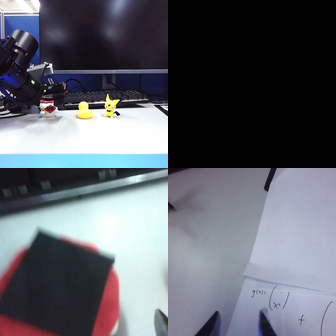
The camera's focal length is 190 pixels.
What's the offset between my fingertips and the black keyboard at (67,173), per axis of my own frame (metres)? left 0.014, up 0.053 and forward 0.072
